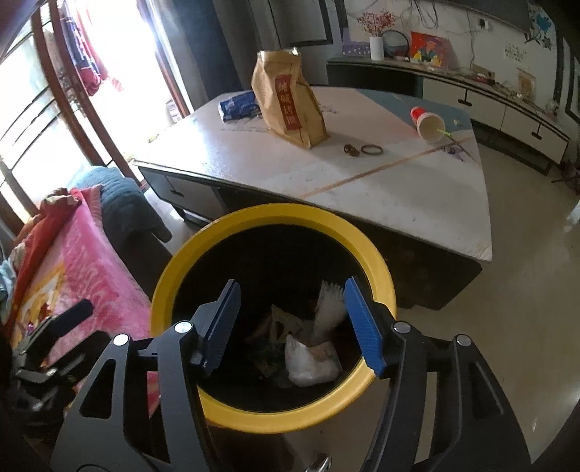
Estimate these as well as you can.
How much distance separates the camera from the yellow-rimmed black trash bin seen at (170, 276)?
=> roughly 25 cm
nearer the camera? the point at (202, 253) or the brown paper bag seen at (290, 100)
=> the point at (202, 253)
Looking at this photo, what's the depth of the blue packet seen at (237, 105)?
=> roughly 75 cm
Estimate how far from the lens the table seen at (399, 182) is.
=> roughly 39 cm
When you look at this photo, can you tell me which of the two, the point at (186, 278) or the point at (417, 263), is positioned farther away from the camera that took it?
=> the point at (417, 263)
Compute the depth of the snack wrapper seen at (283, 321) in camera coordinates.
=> roughly 41 cm
